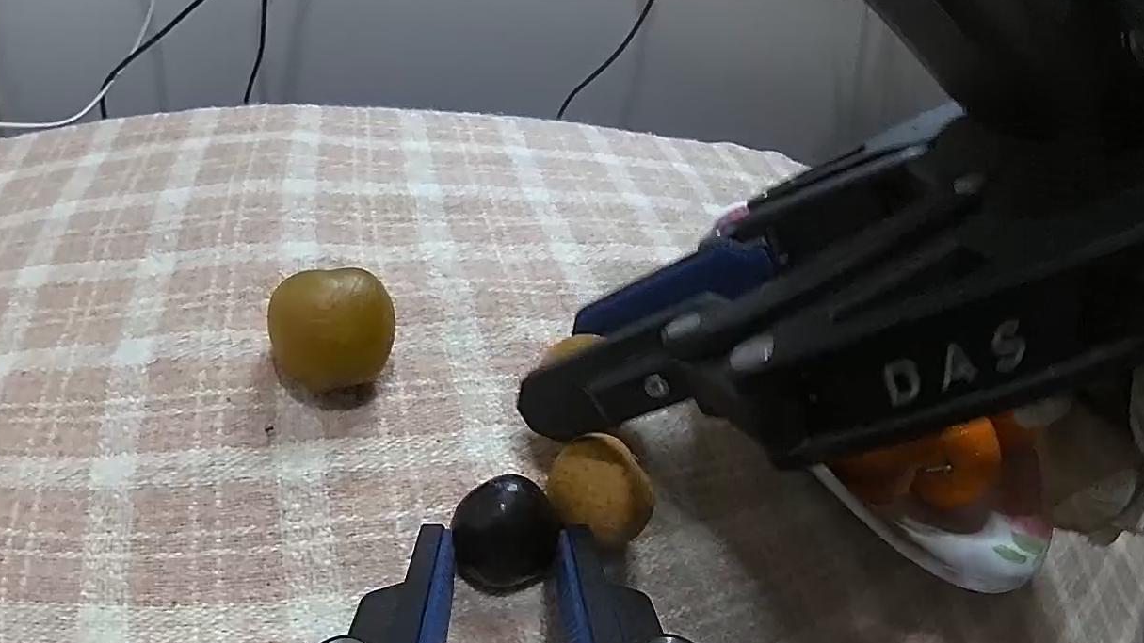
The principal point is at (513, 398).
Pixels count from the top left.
<question>Hey, could you tell me where the small dark plum sits relative to the gripper camera? Give me x, y, z in millimetres, with the axes defined as x right, y up, z forward.</question>
<answer>[0, -27, 116]</answer>
